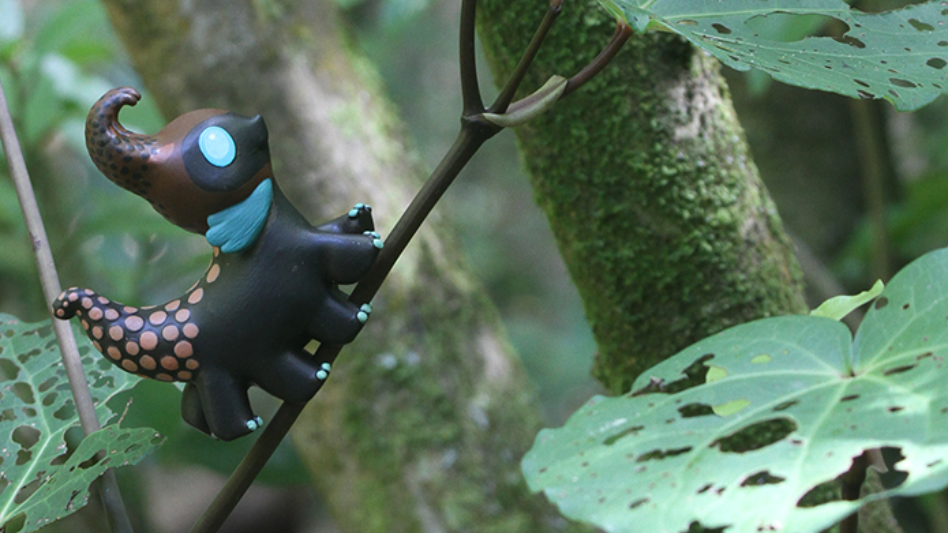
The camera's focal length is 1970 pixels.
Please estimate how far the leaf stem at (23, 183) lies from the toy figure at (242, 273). About 6 cm
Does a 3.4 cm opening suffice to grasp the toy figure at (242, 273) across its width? No
